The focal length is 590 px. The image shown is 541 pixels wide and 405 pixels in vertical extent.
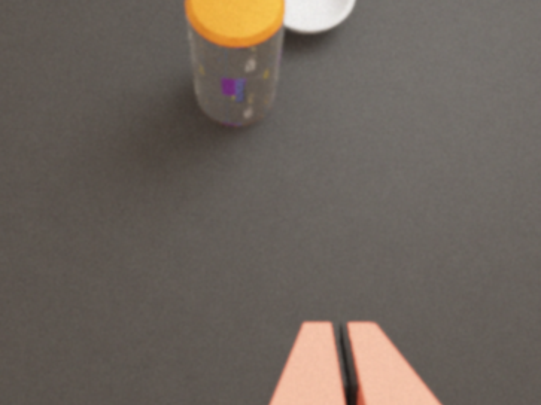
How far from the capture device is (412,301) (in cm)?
44.4

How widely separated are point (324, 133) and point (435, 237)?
122 mm

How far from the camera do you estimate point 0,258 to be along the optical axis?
0.435 m

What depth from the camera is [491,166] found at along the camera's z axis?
484 mm

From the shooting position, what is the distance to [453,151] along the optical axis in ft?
1.595

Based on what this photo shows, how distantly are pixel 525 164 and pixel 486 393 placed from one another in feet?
0.614

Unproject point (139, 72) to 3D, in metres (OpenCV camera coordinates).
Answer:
(-0.111, -0.111, 0.492)

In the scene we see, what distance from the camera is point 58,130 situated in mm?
471

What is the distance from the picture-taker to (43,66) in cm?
48.9

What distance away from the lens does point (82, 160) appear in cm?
46.4

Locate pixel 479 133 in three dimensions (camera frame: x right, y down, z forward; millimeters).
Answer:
(175, -58, 493)

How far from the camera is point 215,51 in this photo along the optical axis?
0.379m
